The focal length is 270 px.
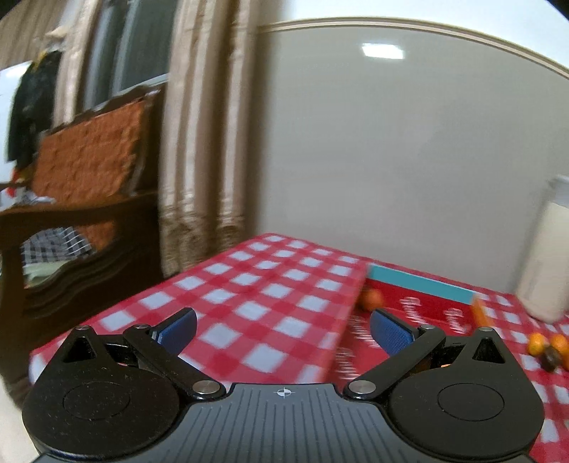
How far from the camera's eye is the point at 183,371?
67 millimetres

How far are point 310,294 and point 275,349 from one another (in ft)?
0.42

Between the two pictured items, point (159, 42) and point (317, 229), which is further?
point (159, 42)

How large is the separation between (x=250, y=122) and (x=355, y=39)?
1.101ft

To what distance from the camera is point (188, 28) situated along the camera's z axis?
0.46m

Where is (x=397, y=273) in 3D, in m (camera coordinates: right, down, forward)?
(0.152, 0.036, 0.334)

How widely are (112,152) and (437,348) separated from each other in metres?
0.89

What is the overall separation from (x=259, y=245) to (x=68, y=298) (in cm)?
49.6

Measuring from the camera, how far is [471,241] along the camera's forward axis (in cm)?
46.0

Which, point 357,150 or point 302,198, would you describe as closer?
point 357,150

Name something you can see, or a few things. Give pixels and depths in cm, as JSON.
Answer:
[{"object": "wooden sofa", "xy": [78, 221], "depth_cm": 46.0}, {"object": "red box", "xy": [423, 313], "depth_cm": 32.7}, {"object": "small orange fruit", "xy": [372, 298], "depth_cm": 32.9}]

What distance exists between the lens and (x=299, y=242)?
0.57 meters

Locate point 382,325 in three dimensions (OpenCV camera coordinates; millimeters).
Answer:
(49, 39, 121)

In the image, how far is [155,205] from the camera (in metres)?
0.66

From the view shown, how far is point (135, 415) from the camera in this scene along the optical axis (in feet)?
0.15

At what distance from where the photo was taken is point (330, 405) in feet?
0.18

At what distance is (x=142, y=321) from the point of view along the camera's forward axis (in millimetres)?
269

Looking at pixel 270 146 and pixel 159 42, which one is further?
pixel 159 42
